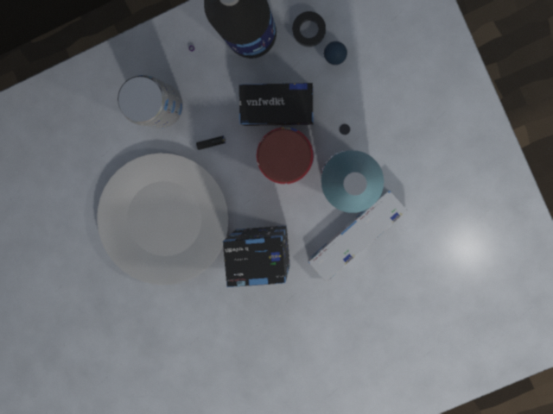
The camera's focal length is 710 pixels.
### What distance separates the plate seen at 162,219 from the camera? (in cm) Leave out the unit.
125

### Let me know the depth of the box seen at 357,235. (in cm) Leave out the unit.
120

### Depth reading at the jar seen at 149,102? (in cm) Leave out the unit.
110

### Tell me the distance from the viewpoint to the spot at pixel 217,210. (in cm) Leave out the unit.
123

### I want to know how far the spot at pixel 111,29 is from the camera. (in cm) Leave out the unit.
185

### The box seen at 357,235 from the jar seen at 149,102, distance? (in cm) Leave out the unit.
41

